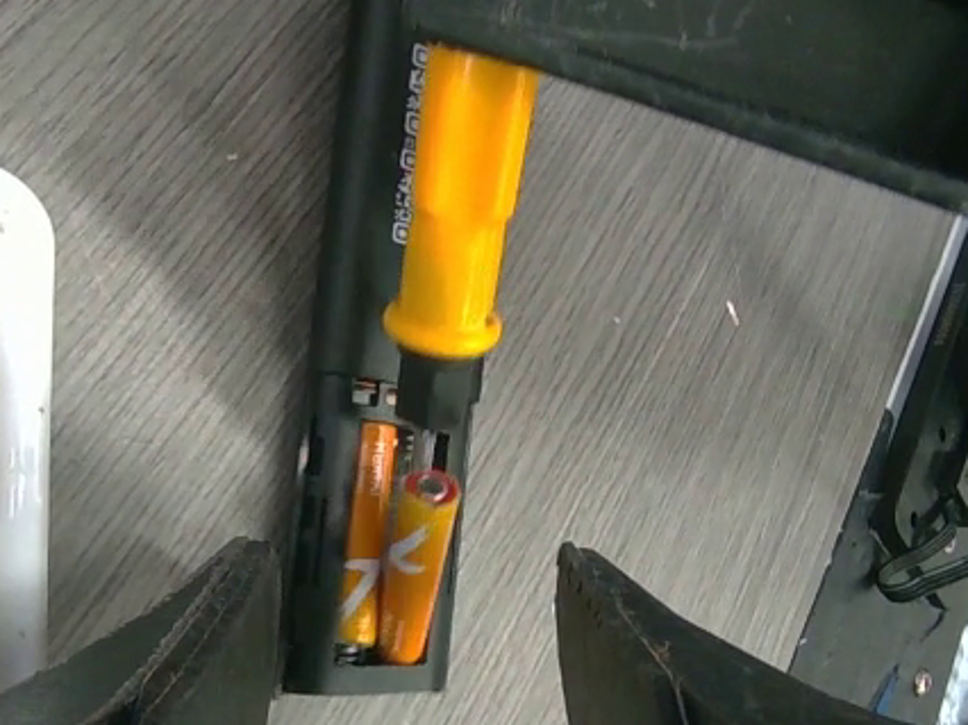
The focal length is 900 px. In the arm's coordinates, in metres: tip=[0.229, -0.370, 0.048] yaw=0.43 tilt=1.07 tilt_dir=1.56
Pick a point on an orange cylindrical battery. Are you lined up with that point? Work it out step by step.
Orange cylindrical battery: pixel (426, 503)
Spot straight below the gripper: (346, 554)
Offset right in the picture ≈ 0.008 m
Offset up in the picture ≈ 0.010 m
Picture right, in the arm's axes = (cos(yaw), sin(yaw)) = (cos(0.43), sin(0.43)) = (0.909, 0.417)
Picture up, in the arm's axes = (-sin(yaw), cos(yaw)) = (-0.417, 0.909)
Move = offset right · picture right + offset up · picture up = 0.008 · (0.909, 0.417) + 0.010 · (-0.417, 0.909) = (0.003, 0.012) m
New position = tip + move = (0.229, -0.370) + (0.003, 0.012) = (0.232, -0.358) m
Length of the move = √(0.003² + 0.012²) = 0.012 m
Lined up (within 0.02 m)? 0.012 < 0.02, so yes
